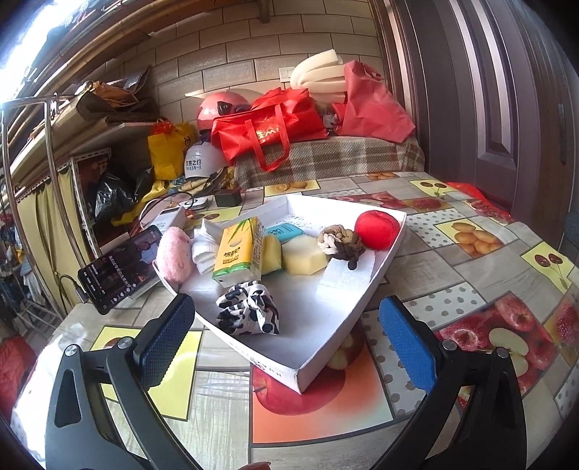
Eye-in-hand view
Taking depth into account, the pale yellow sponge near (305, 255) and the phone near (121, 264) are 26 cm apart.
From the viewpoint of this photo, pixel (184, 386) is 15 cm away.
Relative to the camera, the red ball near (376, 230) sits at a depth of 27 cm.
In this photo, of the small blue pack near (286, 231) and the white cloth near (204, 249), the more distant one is the small blue pack.
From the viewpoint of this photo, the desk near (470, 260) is 24 cm away.
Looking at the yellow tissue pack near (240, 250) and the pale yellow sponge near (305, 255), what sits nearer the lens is the yellow tissue pack.
